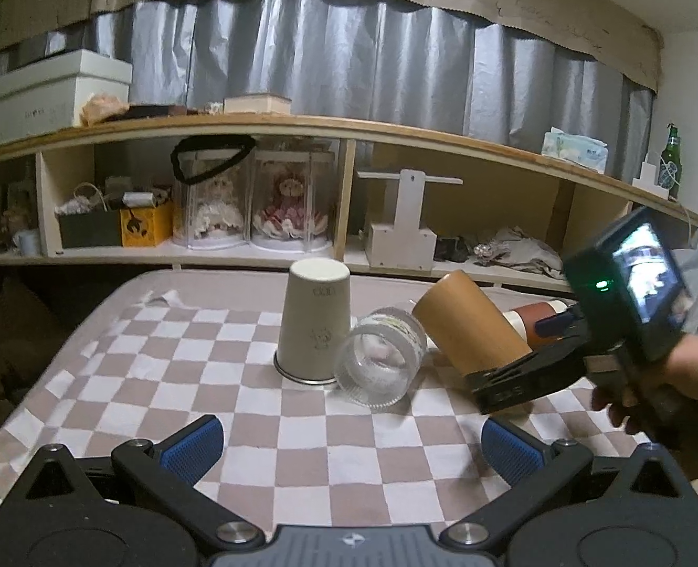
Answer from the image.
I need the actual distance from the checkered cloth at (196, 364) to the tan wooden cup at (469, 328), not the on-screen one. Use centimetres.
Answer: approx 26 cm
I need the actual distance from the cream cup at (314, 322) to the surface at (374, 268), not the on-screen one. Use centimetres.
Answer: approx 44 cm
I need the actual distance from the brown sleeve at (535, 317) to the surface at (324, 306), not the on-screen one. Use centimetres.
Answer: approx 23 cm
I need the actual distance from the surface at (299, 247) to the surface at (471, 7), not the on-screen one. Use centimetres.
Answer: approx 80 cm
I need the actual distance from the surface at (250, 212) to the surface at (252, 228), not the on-screen one. Use centimetres.
Answer: approx 3 cm
For this image, determine the depth of the surface at (324, 306). Use centimetres.
Answer: The surface at (324, 306) sits about 34 cm away.
